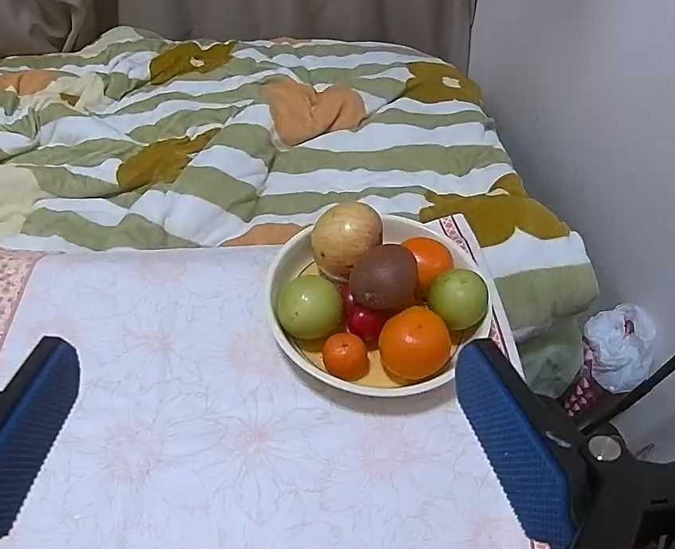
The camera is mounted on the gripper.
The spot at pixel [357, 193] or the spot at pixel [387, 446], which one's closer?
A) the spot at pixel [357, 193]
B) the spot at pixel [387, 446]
B
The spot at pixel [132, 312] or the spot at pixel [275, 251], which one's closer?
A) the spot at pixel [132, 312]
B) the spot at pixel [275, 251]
A
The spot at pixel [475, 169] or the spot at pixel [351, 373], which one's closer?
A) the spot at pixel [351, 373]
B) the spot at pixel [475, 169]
A
